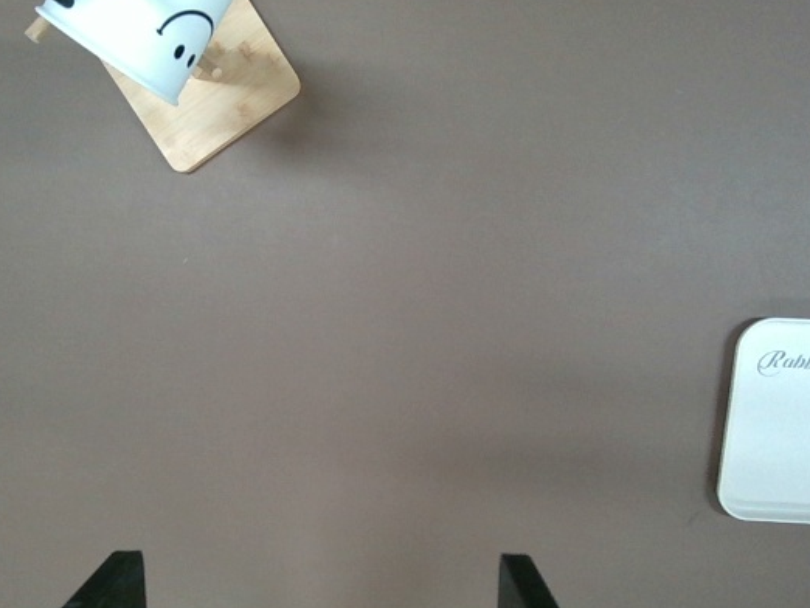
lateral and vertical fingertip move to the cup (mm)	left by 114; up by 240
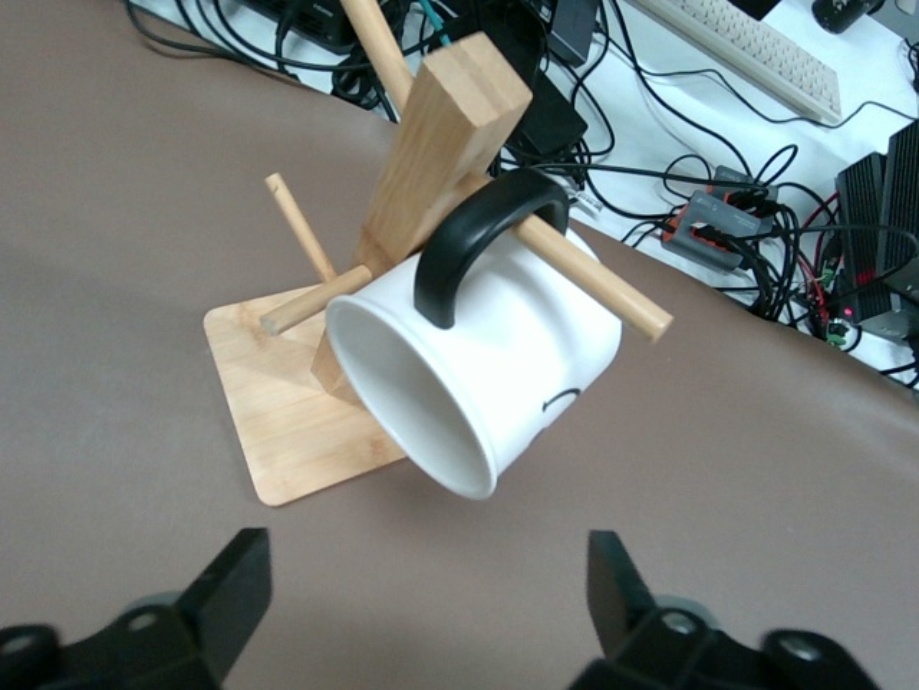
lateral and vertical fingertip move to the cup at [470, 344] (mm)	right by 12; up by 62
